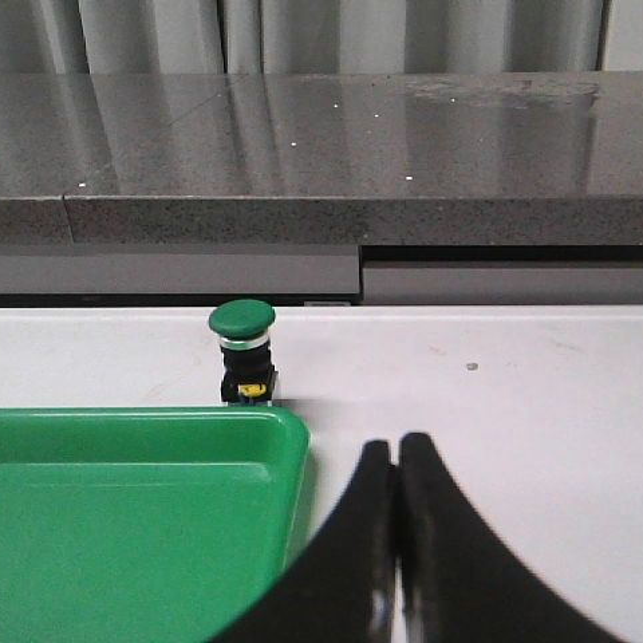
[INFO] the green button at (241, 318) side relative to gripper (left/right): left
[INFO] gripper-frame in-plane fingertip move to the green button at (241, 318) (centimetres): left by 9; down by 7
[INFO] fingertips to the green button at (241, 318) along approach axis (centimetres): 26
